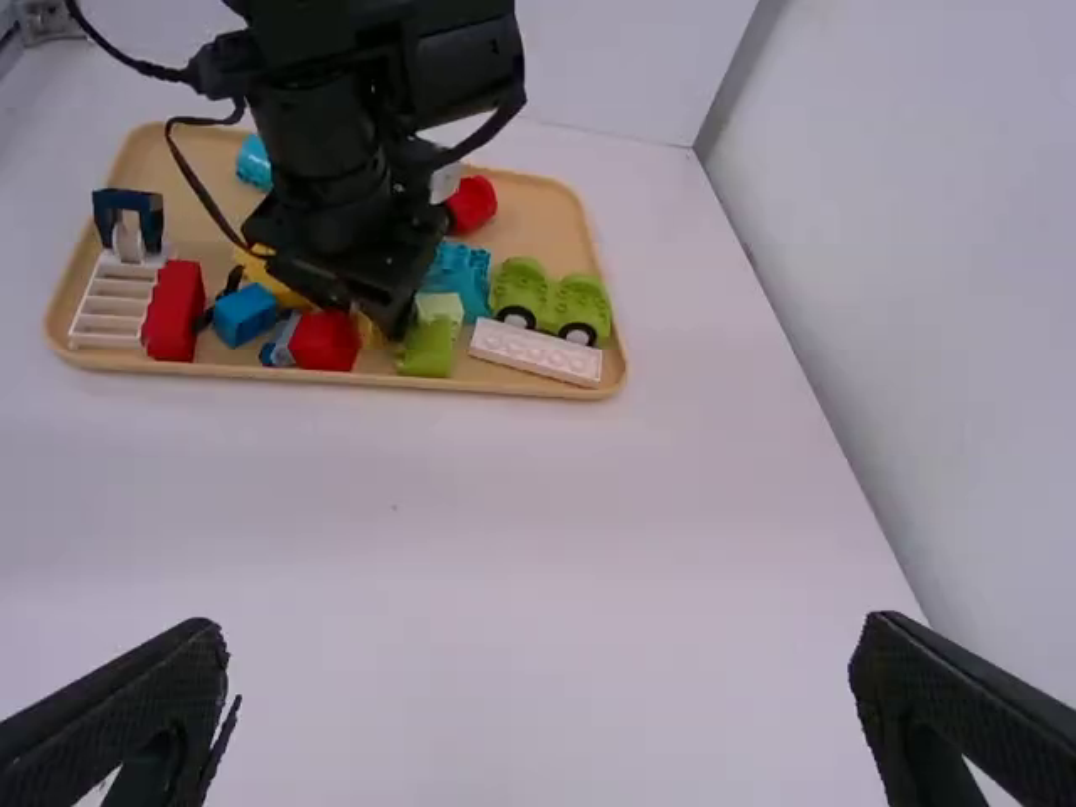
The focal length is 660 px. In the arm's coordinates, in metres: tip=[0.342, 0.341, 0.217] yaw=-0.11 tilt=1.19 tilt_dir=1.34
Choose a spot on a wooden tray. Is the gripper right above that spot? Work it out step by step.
Wooden tray: at (488, 375)
Going straight down, the gripper lands: below the picture
Error right in the picture ≈ 0.026 m
Error up in the picture ≈ 0.290 m
Picture right, in the arm's axes = (cos(yaw), sin(yaw)) = (cos(-0.11), sin(-0.11)) = (0.994, -0.110)
Picture up, in the arm's axes = (-sin(yaw), cos(yaw)) = (0.110, 0.994)
Move = error right × picture right + error up × picture up = 0.026 × (0.994, -0.110) + 0.290 × (0.110, 0.994) = (0.058, 0.285) m
New position = tip + move = (0.342, 0.341) + (0.058, 0.285) = (0.400, 0.626) m
Length of the move = √(0.058² + 0.285²) = 0.291 m
Lined up (within 0.02 m)? 0.291 ≥ 0.02, so no
